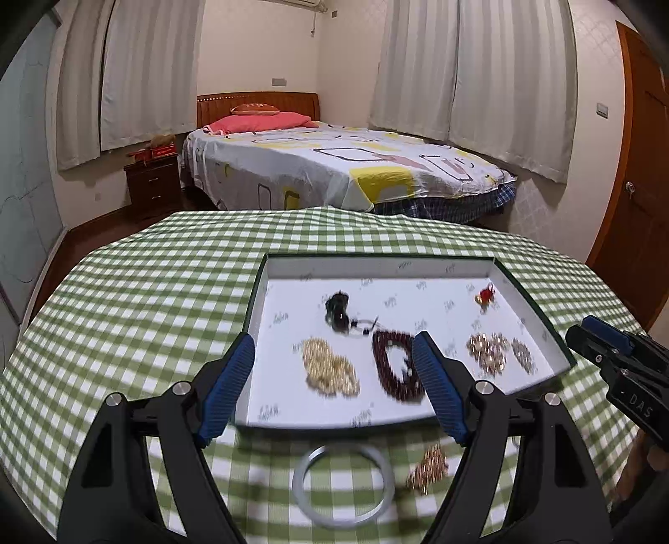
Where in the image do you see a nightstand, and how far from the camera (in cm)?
(152, 184), 154.4 cm

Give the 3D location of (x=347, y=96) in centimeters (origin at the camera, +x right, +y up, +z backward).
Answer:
(13.4, 175.2, -216.6)

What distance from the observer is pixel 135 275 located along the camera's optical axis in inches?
11.91

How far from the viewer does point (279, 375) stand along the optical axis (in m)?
0.205

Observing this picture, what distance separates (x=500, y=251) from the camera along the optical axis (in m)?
0.414

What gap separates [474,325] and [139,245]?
542mm

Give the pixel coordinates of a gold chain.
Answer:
(330, 368)

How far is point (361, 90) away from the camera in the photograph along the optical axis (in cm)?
201.3

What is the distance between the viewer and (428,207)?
0.770 metres

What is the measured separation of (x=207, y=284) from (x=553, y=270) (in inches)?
24.54

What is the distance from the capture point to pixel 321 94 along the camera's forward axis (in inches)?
94.83

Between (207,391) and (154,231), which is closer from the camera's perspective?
(207,391)

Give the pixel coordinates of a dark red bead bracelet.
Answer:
(392, 368)

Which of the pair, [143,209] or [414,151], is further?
[143,209]

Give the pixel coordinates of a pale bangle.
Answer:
(342, 485)

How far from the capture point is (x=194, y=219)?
49.2cm

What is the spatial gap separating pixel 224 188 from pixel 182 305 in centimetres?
109.0

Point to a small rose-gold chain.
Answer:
(429, 464)

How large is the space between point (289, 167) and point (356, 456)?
71.2cm

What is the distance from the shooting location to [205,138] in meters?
1.467

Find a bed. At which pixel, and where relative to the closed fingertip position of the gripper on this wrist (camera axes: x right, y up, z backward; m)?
(335, 167), offset (0.002, 0.280, -0.450)

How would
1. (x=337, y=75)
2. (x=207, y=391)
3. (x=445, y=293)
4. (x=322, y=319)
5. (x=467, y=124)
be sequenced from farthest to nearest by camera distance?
(x=337, y=75)
(x=467, y=124)
(x=445, y=293)
(x=322, y=319)
(x=207, y=391)

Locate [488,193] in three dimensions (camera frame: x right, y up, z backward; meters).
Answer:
(0.782, 0.388, -1.102)
